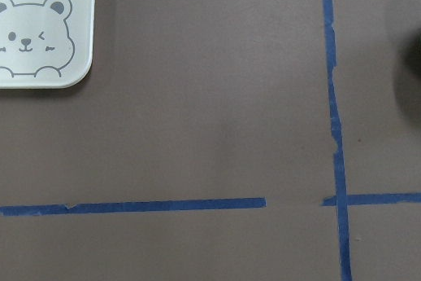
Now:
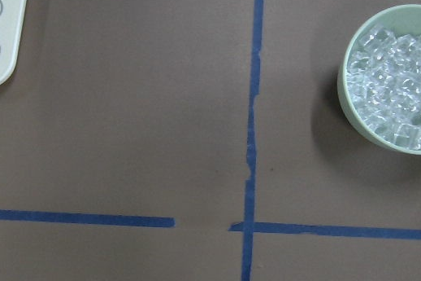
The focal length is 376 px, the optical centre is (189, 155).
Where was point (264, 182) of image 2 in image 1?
[352, 154]
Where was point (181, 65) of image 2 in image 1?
[255, 44]
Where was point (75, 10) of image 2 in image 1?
[143, 2]
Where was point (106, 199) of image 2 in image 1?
[195, 185]
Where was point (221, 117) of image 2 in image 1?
[301, 92]
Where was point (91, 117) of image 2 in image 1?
[170, 105]
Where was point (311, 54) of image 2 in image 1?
[386, 20]
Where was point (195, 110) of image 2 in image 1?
[274, 88]
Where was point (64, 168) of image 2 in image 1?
[149, 157]
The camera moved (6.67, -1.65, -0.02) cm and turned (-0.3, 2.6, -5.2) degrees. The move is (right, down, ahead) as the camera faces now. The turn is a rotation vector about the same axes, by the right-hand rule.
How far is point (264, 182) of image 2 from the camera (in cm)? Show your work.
In image 1: (352, 154)
Lens distortion: small
Without the rotation = (352, 154) rotated by (0.3, -2.6, 5.2) degrees = (332, 166)
Disparity in x = 332 - 264 = 68 px
Pixels from centre = 332 - 189 = 143 px
Depth = (focal length * move right - pixels from centre * move ahead) / disparity = (376 * 6.67 - 143 * (-0.02)) / 68 = (2507.92 - (-2.86)) / 68 = 2510.78 / 68 = 36.9 cm
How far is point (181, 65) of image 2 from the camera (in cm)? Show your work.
In image 1: (255, 44)
Lens distortion: small
Without the rotation = (255, 44) rotated by (0.3, -2.6, 5.2) degrees = (247, 48)
Disparity in x = 247 - 181 = 66 px
Pixels from centre = 247 - 189 = 58 px
Depth = (focal length * move right - pixels from centre * move ahead) / disparity = (376 * 6.67 - 58 * (-0.02)) / 66 = (2507.92 - (-1.16)) / 66 = 2509.08 / 66 = 38.0 cm
